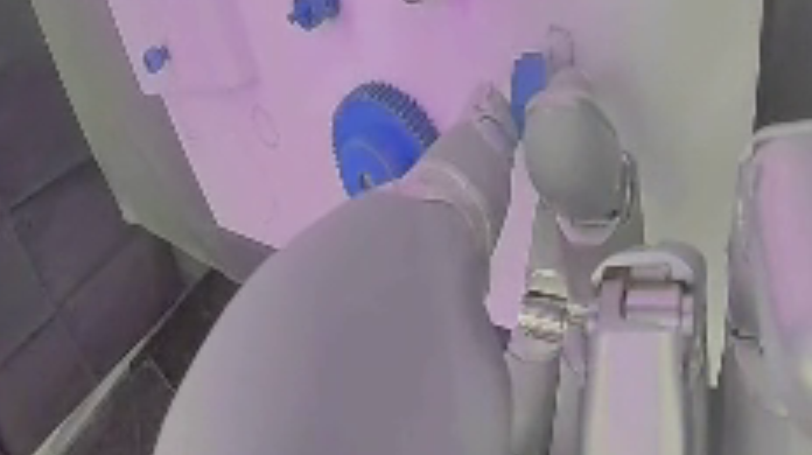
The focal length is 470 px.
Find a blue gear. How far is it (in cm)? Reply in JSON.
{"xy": [383, 131], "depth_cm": 18.5}
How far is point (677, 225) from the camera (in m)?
0.149
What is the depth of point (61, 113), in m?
0.876
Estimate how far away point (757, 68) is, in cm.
11.3
